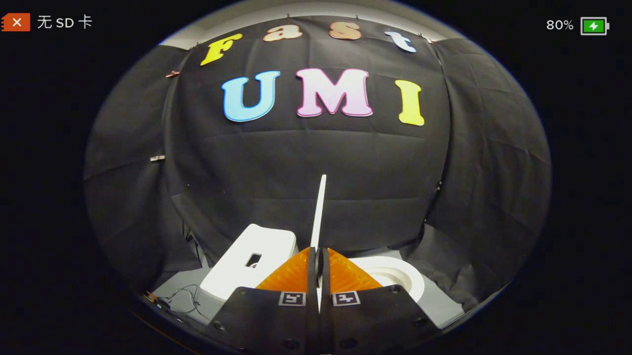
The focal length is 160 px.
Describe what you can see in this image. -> A fisheye camera looks over a gripper with orange fingers toward a dark cloth backdrop with colorful letters on it. In front of the cloth are a white object with a dark slot in its top, a thin upright white piece, and a rounded white item partly hidden by the gripper. A status overlay along the top shows a battery level and a missing SD card notice.
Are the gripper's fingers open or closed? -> Closed, or very nearly so.
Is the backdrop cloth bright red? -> No, it's black.
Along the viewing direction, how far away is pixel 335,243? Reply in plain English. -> The camera is 99.9 cm from pixel 335,243.
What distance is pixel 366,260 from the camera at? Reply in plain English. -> About 55.8 cm from the camera.
